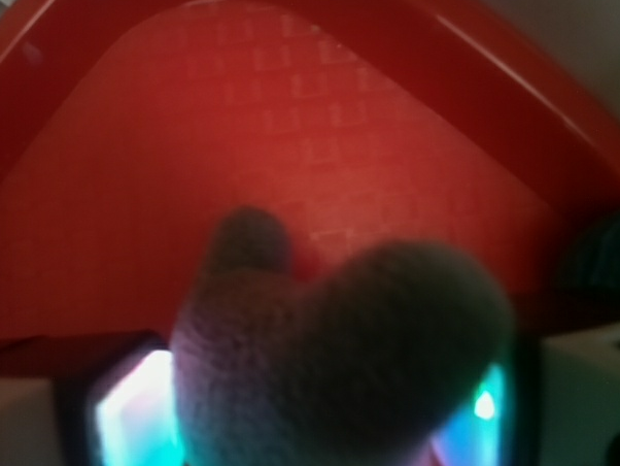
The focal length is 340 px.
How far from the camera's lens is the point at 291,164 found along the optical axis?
7.9cm

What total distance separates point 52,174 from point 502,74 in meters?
0.101

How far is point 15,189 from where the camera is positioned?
72mm

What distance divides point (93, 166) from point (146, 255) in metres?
0.024

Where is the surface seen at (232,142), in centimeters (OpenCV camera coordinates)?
(-1.8, -2.1, 7.8)

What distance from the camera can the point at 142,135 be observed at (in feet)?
0.248

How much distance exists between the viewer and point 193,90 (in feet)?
0.255

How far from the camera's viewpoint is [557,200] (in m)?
0.081

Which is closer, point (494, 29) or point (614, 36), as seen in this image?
point (494, 29)

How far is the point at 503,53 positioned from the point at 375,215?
0.139ft

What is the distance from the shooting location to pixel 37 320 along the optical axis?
0.071 meters

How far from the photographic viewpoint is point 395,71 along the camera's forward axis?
3.17 inches

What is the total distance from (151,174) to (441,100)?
69mm

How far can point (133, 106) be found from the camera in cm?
7.6

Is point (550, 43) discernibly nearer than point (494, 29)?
No

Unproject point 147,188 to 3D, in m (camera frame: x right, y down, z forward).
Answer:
(-0.037, -0.010, 0.075)

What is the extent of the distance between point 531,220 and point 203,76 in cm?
8.7

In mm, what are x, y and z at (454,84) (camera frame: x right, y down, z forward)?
(32, -33, 75)

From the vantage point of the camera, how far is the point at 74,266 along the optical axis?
7.2cm
